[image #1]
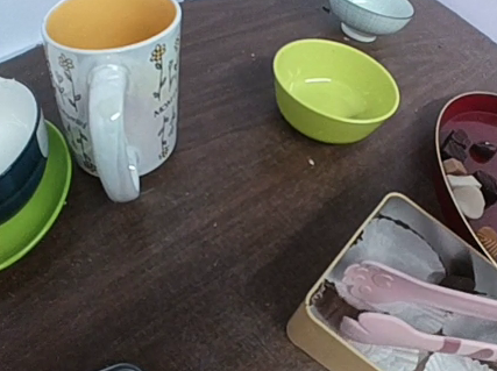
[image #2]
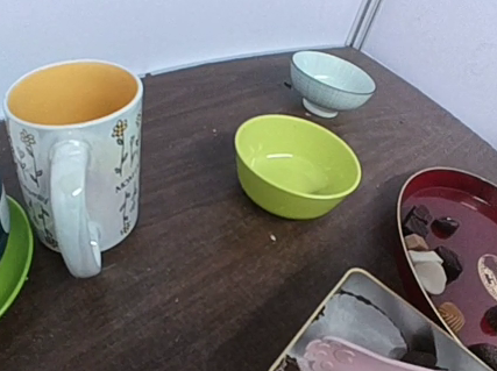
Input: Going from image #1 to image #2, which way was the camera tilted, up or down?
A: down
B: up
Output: B
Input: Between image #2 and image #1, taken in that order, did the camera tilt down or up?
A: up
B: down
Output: B
